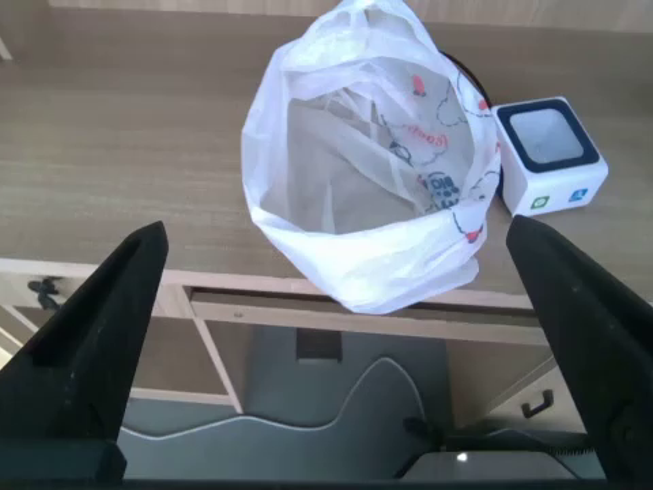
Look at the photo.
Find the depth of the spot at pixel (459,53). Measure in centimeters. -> Close to 64.4 centimeters.
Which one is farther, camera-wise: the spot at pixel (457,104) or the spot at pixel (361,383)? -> Farther: the spot at pixel (361,383)
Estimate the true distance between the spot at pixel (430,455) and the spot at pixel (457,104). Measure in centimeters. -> They're about 71.5 centimeters apart.
